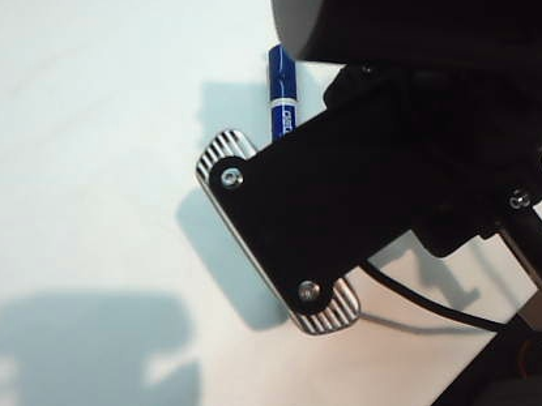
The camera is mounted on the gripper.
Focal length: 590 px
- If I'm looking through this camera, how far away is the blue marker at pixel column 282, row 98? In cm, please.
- 32.4 cm or so.
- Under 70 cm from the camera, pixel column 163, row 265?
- yes
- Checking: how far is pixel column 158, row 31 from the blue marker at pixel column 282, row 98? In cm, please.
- Straight line: 8.2 cm.
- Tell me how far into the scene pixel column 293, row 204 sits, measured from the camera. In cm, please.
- Pixel column 293, row 204 sits about 19.0 cm away.
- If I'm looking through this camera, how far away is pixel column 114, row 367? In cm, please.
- It's 29.6 cm away.
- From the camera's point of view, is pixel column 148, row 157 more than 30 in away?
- no
